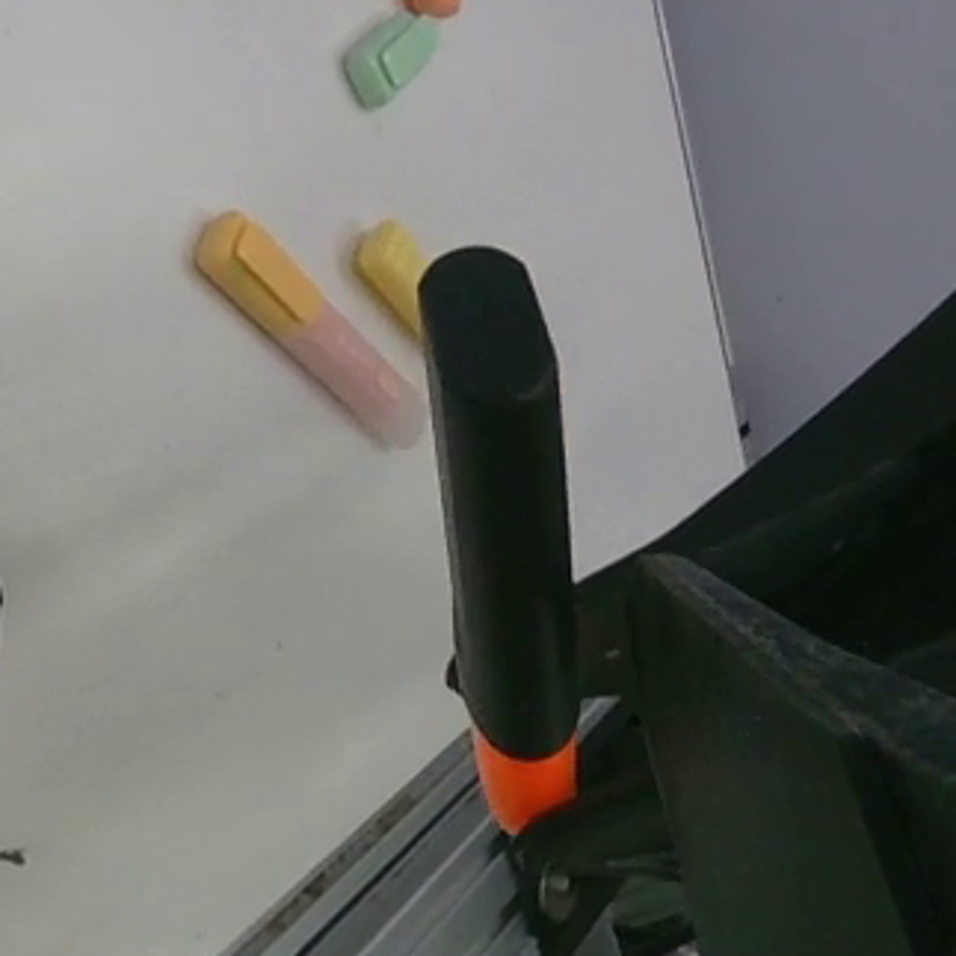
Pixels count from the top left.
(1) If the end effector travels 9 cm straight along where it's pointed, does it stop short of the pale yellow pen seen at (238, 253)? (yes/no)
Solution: Yes.
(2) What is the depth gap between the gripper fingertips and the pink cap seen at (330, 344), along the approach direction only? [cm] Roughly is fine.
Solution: 20
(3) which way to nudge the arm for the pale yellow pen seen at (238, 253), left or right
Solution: left
